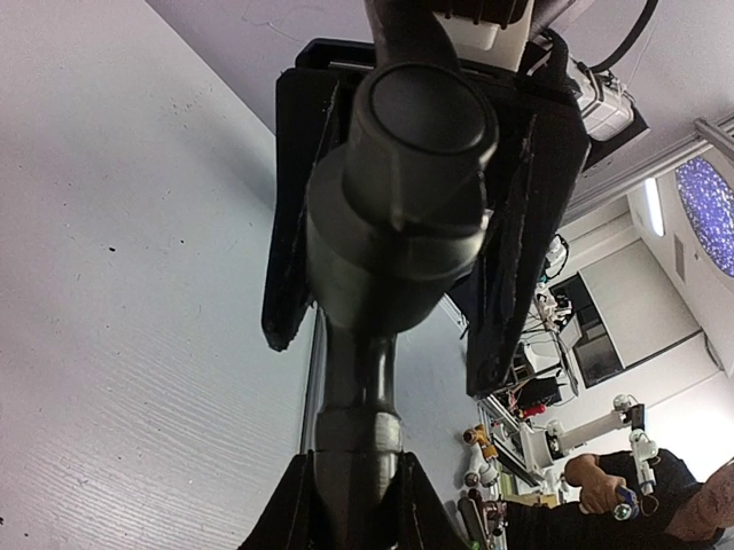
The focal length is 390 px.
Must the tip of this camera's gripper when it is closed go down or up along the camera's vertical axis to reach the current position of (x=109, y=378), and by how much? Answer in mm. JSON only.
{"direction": "down", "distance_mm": 27}

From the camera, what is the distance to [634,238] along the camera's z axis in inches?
203.47

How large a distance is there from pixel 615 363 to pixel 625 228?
226.4 centimetres

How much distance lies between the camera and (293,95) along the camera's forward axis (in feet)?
0.354

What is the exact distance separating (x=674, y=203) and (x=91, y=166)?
16.232ft

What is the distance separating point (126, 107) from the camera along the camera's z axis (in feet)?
1.145

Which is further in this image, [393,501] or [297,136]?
[297,136]

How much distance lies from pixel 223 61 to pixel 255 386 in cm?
50.3

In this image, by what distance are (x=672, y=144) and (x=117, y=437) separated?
0.980 meters

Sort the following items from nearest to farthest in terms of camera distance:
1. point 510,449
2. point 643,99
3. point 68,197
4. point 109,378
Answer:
point 109,378 → point 68,197 → point 643,99 → point 510,449

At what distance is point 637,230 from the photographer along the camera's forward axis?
5113mm

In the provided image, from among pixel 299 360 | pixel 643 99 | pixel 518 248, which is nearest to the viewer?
pixel 518 248

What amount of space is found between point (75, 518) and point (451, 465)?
570 mm

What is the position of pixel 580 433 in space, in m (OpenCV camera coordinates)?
(0.608, 0.451, 0.880)

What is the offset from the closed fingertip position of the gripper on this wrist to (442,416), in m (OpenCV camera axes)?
(0.149, 0.210, 0.553)

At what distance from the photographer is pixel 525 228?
97mm

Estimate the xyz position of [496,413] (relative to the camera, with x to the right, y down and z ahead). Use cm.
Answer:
(33.8, 35.4, 87.1)

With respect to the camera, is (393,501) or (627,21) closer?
(393,501)

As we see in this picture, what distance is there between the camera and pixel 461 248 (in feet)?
0.201

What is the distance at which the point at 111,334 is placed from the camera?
249mm

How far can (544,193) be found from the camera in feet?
0.325

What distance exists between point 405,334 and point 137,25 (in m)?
0.652

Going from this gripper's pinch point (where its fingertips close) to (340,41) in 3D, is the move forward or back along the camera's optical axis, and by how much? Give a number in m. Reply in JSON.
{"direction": "forward", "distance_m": 0.032}

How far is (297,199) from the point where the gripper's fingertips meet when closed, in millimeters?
72

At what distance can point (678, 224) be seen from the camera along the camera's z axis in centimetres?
347.2

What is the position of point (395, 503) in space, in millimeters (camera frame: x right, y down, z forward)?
(8, 53, 77)
